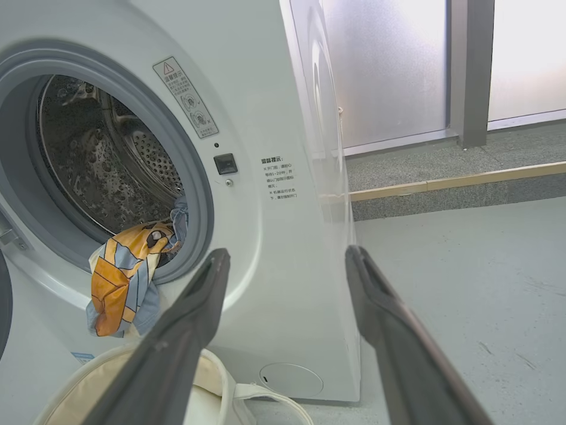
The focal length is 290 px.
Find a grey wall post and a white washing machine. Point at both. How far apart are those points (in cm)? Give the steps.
Grey wall post: pixel (470, 123), depth ≈ 107.2 cm
White washing machine: pixel (53, 94), depth ≈ 43.5 cm
Offset in the image plane ≈ 105.0 cm
Depth offset = 107.2 − 43.5 = 63.7 cm
Distance = √(offset in the image plane² + depth offset²) = √(105.0² + 63.7²) = 122.8 cm
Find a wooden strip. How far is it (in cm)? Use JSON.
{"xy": [537, 168], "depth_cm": 88.0}
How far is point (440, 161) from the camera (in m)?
1.064
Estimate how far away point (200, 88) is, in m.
0.292
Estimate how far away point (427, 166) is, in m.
1.050
